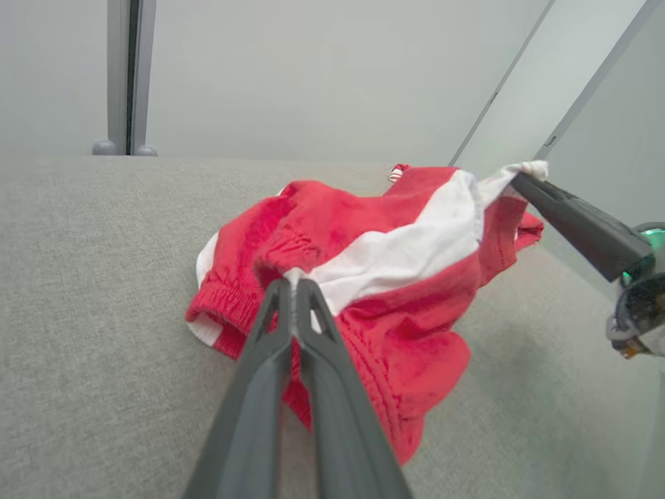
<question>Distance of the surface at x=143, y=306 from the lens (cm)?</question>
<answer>18.6 centimeters</answer>
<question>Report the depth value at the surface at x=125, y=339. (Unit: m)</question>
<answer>0.167 meters</answer>
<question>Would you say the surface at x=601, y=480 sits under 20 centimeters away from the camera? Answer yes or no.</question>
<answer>no</answer>
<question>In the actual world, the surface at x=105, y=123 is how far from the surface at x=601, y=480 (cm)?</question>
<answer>77.5 centimeters</answer>
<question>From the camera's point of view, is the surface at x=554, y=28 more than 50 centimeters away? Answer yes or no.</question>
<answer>yes</answer>
